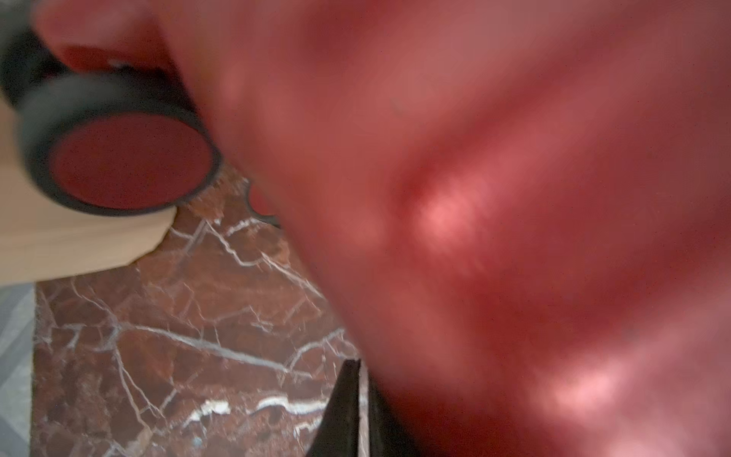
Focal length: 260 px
Less than 33 cm from the camera: is that where the surface at (86, 247) is?
Yes
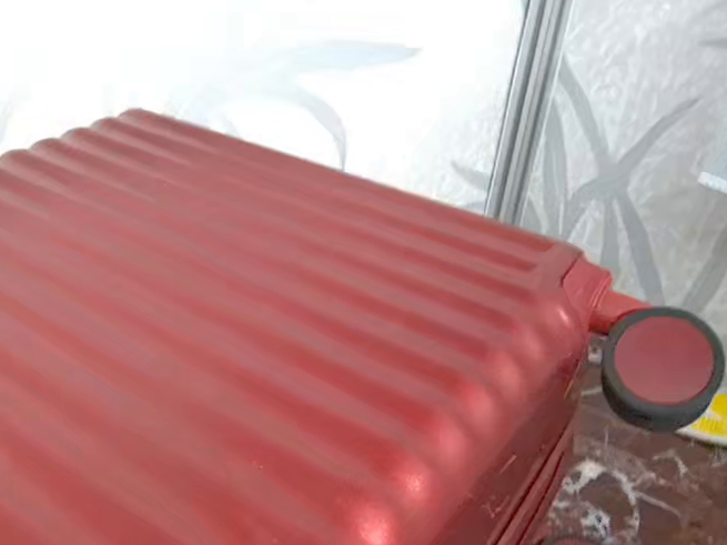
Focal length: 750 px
Less than 20 cm from the camera: is that where the surface at (430, 343) is?
No
